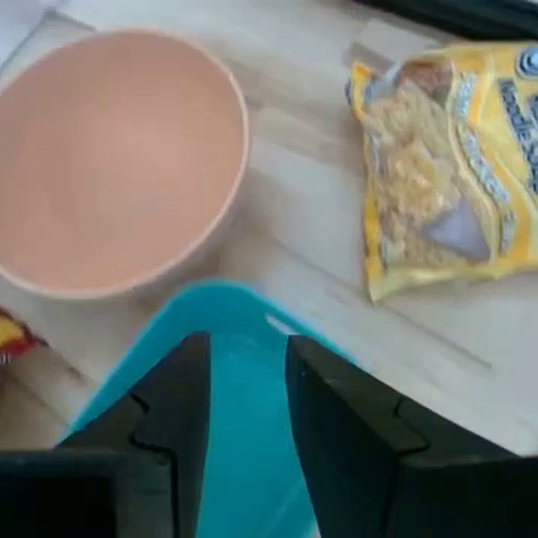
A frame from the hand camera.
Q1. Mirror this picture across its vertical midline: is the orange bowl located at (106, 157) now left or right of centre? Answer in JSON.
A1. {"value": "right"}

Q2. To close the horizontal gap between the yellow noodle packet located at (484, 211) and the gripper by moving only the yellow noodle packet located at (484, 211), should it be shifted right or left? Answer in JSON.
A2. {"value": "left"}

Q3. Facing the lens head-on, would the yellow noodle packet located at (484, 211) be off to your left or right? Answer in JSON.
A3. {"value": "left"}

